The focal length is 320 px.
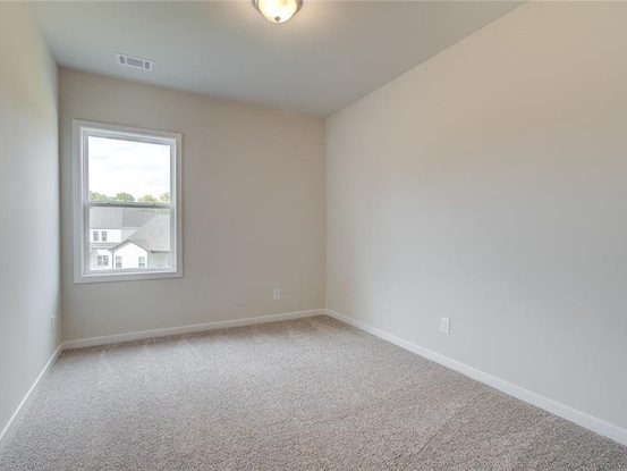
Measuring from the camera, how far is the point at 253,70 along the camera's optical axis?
3.02 meters

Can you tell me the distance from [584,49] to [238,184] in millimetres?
3134

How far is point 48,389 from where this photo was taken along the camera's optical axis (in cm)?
220

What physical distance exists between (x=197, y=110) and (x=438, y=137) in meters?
2.55

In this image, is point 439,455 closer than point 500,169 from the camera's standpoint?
Yes

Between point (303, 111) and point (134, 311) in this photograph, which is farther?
point (303, 111)

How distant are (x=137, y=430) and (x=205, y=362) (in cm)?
96

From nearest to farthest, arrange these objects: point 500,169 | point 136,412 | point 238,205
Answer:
point 136,412, point 500,169, point 238,205

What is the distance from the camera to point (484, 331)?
2.49 meters

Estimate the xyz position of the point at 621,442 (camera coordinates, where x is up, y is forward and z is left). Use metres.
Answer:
(-1.13, 1.81, -1.68)

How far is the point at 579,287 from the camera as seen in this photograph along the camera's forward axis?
1.99 meters

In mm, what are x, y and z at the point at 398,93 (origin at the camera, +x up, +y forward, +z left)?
(1416, 3225, -843)

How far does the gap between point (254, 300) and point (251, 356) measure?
1.07 m

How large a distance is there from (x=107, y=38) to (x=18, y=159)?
123 cm

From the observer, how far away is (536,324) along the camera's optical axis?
7.17 feet

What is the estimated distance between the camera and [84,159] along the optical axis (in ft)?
9.97

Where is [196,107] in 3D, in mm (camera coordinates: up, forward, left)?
(1435, 3519, 1314)

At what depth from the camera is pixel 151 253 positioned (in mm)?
3398

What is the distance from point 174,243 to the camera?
3.45 meters

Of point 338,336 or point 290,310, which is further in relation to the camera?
point 290,310

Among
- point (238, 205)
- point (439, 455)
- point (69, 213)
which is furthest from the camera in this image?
point (238, 205)

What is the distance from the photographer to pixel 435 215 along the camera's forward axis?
2.86m

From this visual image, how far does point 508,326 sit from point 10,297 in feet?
10.5
